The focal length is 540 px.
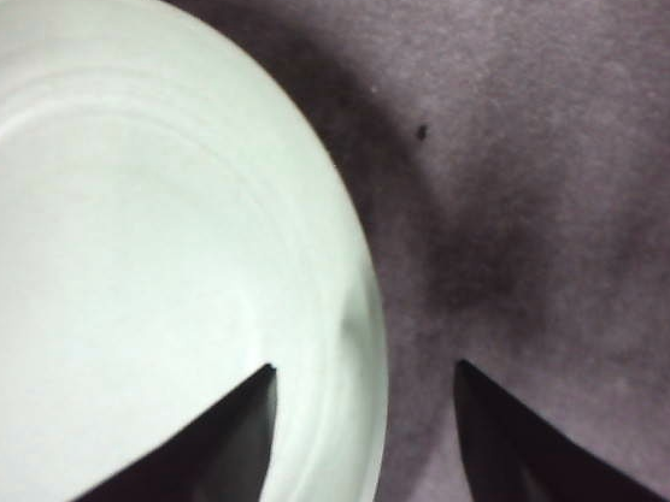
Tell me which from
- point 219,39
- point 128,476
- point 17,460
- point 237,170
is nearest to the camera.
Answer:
point 128,476

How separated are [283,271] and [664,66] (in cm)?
10.8

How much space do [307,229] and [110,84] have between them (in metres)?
0.076

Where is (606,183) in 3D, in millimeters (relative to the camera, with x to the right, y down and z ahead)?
(66, -16, 130)

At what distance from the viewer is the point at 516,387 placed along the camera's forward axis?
0.451 ft

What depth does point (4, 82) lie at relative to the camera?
0.558ft

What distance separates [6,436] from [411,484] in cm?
13.5

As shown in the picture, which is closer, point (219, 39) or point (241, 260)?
point (219, 39)

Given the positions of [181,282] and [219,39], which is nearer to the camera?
[219,39]

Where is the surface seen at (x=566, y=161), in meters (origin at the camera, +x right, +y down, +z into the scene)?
(0.058, -0.022, 0.133)

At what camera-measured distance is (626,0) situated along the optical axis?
0.128 m

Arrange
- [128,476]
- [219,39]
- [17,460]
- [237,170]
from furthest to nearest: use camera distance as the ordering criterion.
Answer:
[17,460] → [237,170] → [219,39] → [128,476]

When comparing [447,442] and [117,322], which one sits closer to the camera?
[447,442]

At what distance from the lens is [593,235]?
0.131m

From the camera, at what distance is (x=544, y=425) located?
9.0 centimetres

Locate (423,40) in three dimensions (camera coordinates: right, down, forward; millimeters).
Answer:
(23, -56, 143)

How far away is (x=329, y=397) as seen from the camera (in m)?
0.145

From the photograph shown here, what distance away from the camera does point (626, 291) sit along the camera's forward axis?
129mm

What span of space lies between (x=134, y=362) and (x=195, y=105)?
0.080 m

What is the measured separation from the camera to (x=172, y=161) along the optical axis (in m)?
0.165

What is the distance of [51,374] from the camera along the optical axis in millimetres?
180

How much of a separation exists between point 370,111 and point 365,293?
54mm

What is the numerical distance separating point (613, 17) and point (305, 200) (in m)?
0.088
